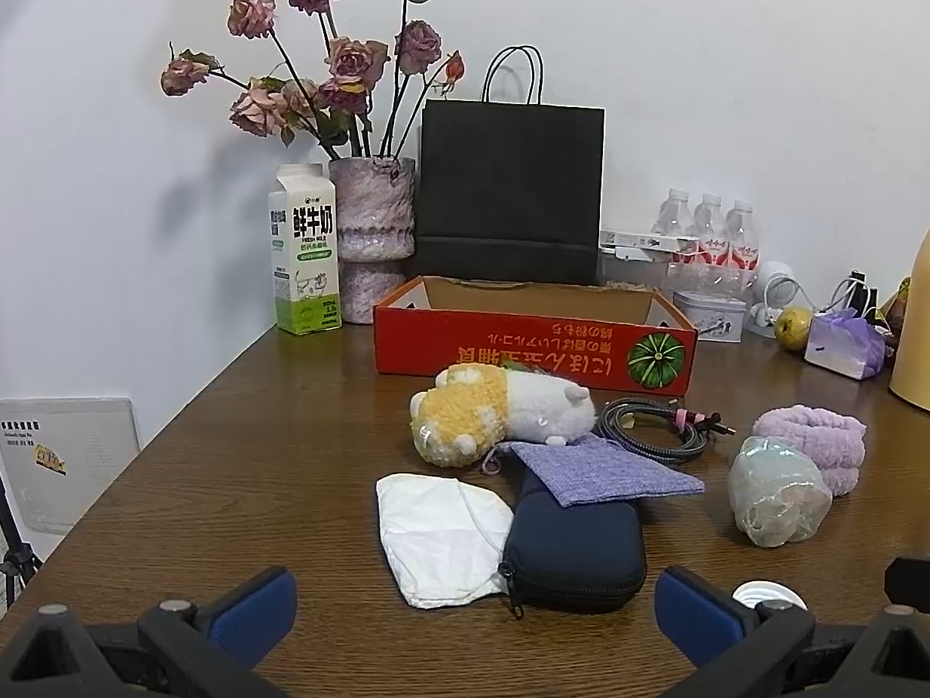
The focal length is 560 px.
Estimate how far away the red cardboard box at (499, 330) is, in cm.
56.7
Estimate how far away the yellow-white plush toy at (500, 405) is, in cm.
40.3
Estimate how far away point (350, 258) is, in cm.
74.4
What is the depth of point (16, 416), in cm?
91.8
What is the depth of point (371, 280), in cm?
77.2
